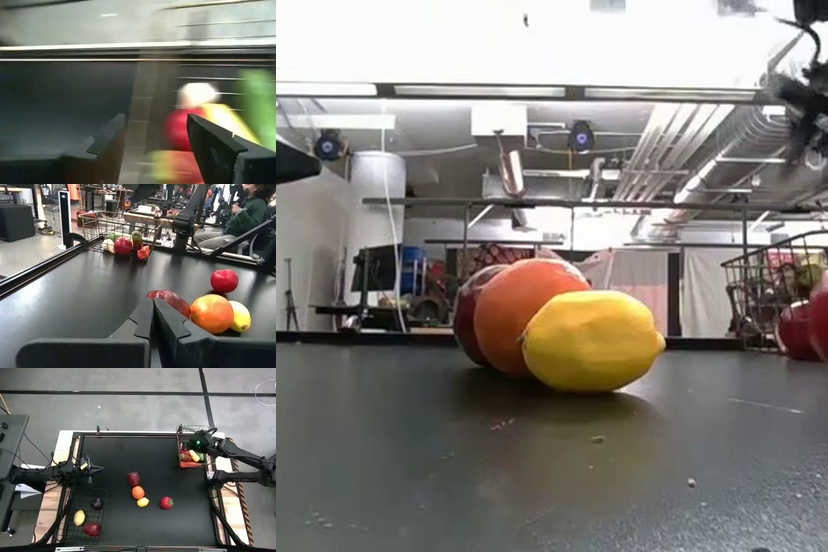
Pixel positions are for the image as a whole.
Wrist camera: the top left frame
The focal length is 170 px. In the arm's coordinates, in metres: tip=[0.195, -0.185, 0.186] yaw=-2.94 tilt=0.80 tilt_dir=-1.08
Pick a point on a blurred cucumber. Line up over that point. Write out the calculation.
Blurred cucumber: at (266, 108)
Spot straight below the gripper: (179, 144)
Error right in the image: about 0.129 m
Error up in the image: about 0.048 m
Image right, in the arm's axes = (cos(yaw), sin(yaw)) = (cos(-2.94), sin(-2.94)) = (-0.980, -0.200)
Image up, in the arm's axes = (-sin(yaw), cos(yaw)) = (0.200, -0.980)
Move = error right * image right + error up * image up = 0.129 * (-0.980, -0.200) + 0.048 * (0.200, -0.980) = (-0.117, -0.073) m
New position = tip + move = (0.195, -0.185) + (-0.117, -0.073) = (0.078, -0.258) m
Distance to move = sqrt((-0.117)^2 + (-0.073)^2) = 0.138 m
Lined up to begin with (within 0.02 m)? 0.138 >= 0.02, so no
